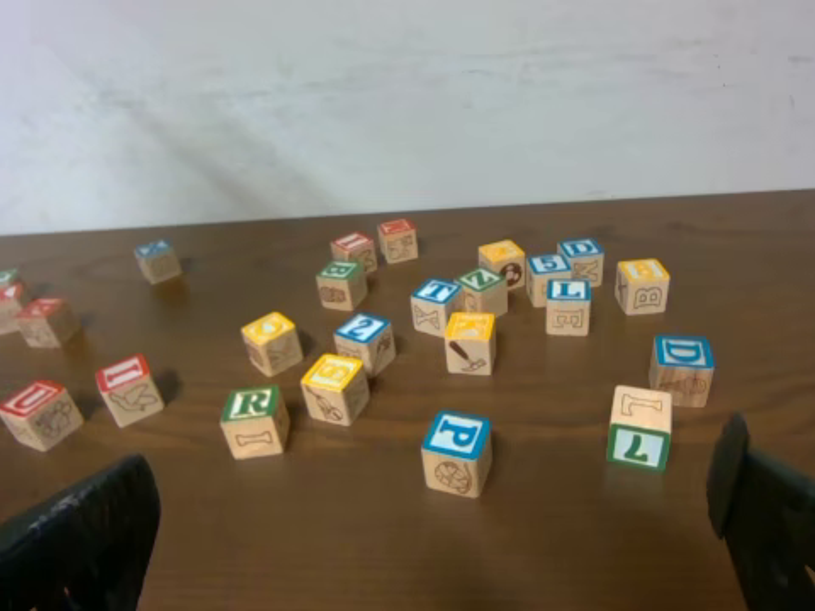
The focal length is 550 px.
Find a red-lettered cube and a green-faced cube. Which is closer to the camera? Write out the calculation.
Red-lettered cube: at (126, 387), depth ~ 35.2 cm
Green-faced cube: at (255, 423), depth ~ 31.5 cm
Compare the depths: 31.5 < 35.2
Closer: green-faced cube
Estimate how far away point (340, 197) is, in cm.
62.3
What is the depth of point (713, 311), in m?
0.410
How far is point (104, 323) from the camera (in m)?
0.476
